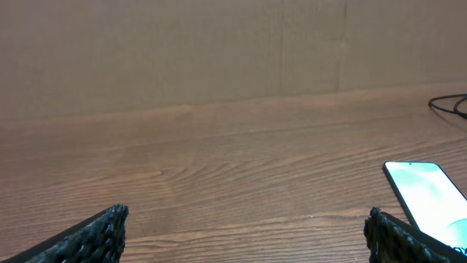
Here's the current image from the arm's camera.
The camera is separated from the phone by 28.8 cm.
Measured sideways from the fingers, the position of the phone is 22.1 cm to the right.
